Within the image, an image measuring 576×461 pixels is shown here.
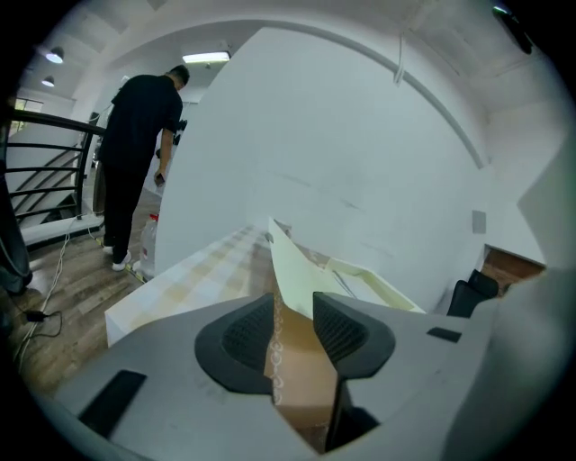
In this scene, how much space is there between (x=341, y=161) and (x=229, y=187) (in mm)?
556

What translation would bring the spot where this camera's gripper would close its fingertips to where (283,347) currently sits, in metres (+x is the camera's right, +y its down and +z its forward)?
(-0.017, 0.107, 0.040)

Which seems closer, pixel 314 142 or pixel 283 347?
pixel 283 347

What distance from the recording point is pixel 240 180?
605 millimetres

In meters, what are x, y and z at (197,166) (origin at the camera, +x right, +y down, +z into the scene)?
(-0.476, -0.327, 0.585)

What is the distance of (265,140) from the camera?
1.869ft

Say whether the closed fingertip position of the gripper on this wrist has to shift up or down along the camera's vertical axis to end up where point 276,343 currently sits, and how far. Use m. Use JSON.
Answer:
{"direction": "down", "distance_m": 0.103}

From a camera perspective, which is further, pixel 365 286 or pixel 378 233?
pixel 378 233

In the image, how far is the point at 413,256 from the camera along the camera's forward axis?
2.271ft

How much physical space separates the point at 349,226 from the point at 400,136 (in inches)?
24.31

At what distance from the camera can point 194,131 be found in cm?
54.7

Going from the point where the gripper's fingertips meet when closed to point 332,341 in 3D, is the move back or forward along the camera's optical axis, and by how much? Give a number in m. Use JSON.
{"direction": "back", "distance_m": 0.031}

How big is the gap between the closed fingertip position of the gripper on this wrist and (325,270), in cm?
39.9

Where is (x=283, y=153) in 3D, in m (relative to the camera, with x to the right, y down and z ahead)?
(-0.027, -0.353, 0.582)

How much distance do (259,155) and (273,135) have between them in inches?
4.58

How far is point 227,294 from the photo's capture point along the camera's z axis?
20.1 centimetres

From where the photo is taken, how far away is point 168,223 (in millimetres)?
638

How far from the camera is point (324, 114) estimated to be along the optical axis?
21.33 inches

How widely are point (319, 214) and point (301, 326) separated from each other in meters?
0.51

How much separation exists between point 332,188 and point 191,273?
62.0cm

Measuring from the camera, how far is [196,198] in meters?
0.62

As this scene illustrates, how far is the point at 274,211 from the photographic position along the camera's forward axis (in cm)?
63.3

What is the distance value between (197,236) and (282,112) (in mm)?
773

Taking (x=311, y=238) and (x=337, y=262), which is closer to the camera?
(x=337, y=262)

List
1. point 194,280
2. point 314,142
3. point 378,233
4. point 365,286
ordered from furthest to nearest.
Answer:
1. point 378,233
2. point 314,142
3. point 365,286
4. point 194,280

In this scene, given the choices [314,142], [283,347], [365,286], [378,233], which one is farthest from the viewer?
[378,233]

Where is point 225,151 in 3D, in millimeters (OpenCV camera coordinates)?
(-315, -381, 576)
